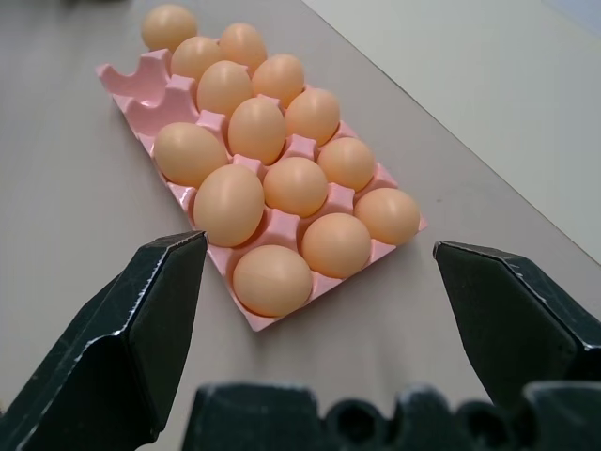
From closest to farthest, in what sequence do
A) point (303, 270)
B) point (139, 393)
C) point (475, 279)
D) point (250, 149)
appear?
1. point (139, 393)
2. point (475, 279)
3. point (303, 270)
4. point (250, 149)

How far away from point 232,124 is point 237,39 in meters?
0.100

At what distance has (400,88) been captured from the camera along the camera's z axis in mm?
379

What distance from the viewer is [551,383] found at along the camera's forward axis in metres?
0.062

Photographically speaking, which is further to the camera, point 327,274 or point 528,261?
point 327,274

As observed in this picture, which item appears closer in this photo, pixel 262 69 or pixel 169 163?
pixel 169 163

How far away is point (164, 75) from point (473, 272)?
0.279 meters

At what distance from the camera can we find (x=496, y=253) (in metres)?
0.080

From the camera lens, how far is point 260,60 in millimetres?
309

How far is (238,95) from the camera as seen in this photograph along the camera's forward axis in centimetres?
26.4

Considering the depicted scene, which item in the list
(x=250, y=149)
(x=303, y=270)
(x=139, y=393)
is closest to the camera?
(x=139, y=393)

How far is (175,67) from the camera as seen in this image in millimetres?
280

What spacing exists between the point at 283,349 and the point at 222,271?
0.185 ft

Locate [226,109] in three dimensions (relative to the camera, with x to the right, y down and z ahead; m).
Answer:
(-0.049, -0.080, 0.261)

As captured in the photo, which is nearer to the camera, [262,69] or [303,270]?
[303,270]

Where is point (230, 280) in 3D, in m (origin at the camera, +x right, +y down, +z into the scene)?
(-0.036, 0.031, 0.202)

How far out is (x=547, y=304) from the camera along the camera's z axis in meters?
0.063

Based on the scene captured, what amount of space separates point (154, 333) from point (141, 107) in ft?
0.777

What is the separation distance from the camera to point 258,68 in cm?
29.2

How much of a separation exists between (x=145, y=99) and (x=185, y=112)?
0.046 metres

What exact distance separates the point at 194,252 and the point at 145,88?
247 mm

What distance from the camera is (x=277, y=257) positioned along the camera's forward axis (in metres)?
0.197

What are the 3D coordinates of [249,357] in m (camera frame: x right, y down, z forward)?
(-0.026, 0.073, 0.203)
